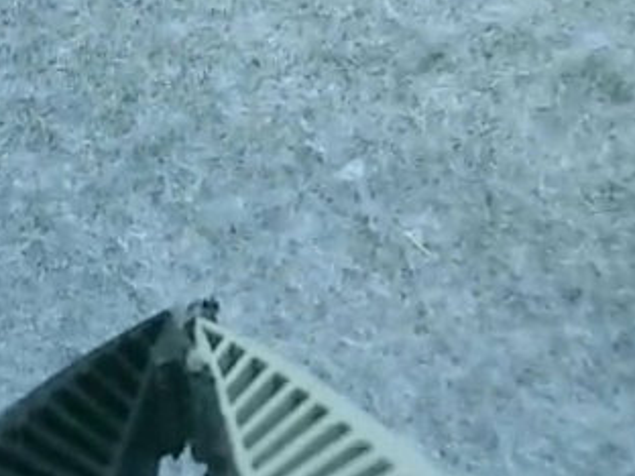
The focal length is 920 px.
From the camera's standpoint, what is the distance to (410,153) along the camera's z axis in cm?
17.2

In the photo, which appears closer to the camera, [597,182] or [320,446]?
[320,446]

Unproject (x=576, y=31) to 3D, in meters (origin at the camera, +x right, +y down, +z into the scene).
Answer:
(0.048, -0.038, 0.173)

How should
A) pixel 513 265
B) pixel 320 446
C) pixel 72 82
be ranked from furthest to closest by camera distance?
pixel 72 82 → pixel 513 265 → pixel 320 446

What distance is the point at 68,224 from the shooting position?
0.588 feet

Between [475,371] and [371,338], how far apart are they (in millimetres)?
18

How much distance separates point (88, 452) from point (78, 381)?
0.013m

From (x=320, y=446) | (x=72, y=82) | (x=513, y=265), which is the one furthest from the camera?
(x=72, y=82)

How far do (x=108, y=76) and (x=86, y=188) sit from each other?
2.4 cm

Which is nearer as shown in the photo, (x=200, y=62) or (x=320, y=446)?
(x=320, y=446)

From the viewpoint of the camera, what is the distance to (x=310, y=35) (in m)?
0.181

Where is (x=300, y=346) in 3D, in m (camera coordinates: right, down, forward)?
(-0.003, 0.019, 0.167)

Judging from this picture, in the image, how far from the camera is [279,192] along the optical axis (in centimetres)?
17.4

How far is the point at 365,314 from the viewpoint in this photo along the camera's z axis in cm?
16.7

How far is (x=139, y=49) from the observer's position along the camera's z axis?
18.6 centimetres

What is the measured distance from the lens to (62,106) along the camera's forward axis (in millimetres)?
186

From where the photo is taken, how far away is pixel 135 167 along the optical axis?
0.590 ft

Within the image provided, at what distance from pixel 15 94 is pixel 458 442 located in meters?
0.112

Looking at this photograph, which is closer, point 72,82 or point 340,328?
point 340,328

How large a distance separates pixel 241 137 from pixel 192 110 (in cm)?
1.2

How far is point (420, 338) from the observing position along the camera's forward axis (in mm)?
164

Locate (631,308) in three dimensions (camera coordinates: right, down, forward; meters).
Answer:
(0.052, 0.012, 0.160)

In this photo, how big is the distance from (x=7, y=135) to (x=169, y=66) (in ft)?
0.122
